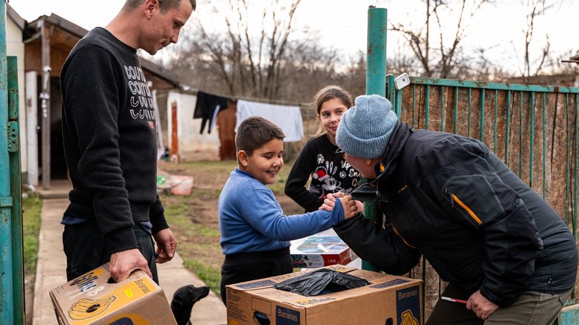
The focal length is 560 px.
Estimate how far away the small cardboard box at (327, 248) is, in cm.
310.5
